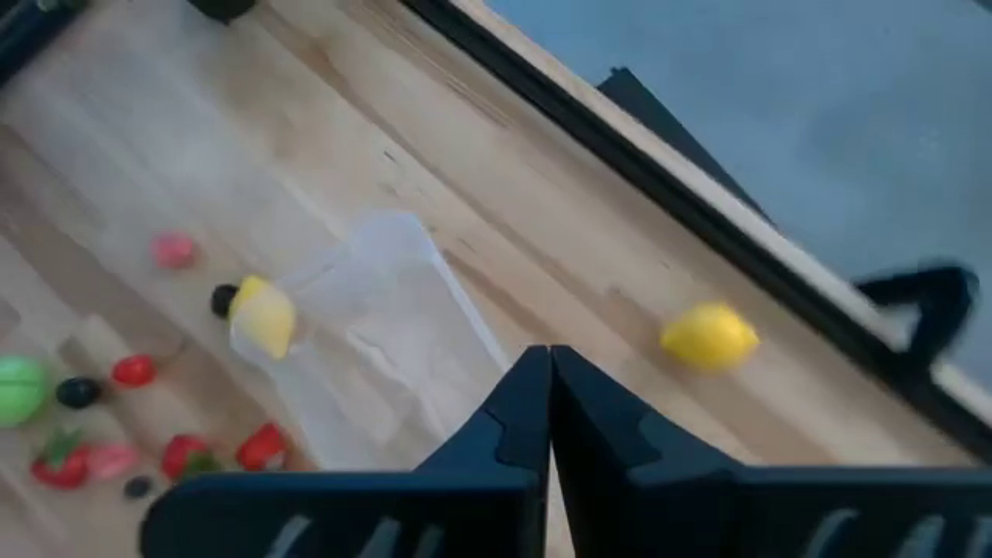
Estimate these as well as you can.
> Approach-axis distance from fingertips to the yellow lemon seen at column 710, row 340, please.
213 mm.
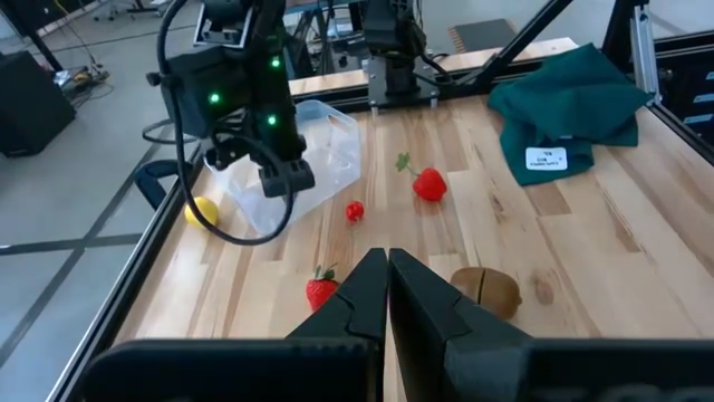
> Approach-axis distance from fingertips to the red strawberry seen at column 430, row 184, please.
357 mm.
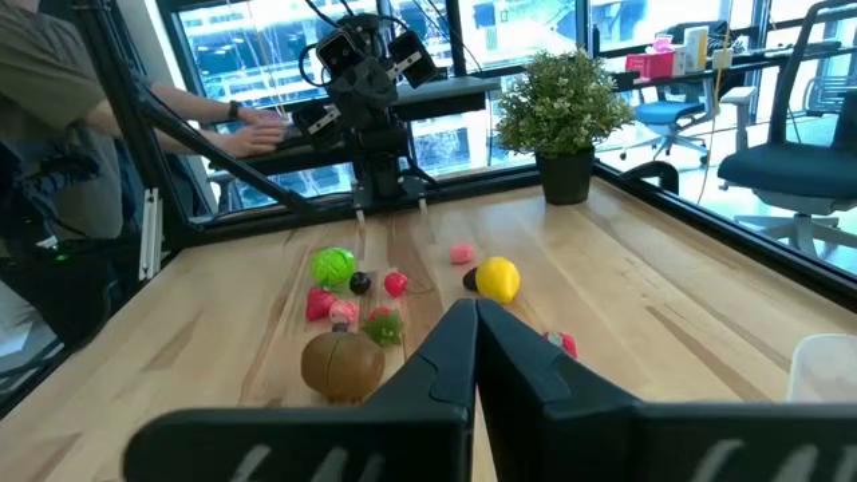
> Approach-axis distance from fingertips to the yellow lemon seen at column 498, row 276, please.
288 mm.
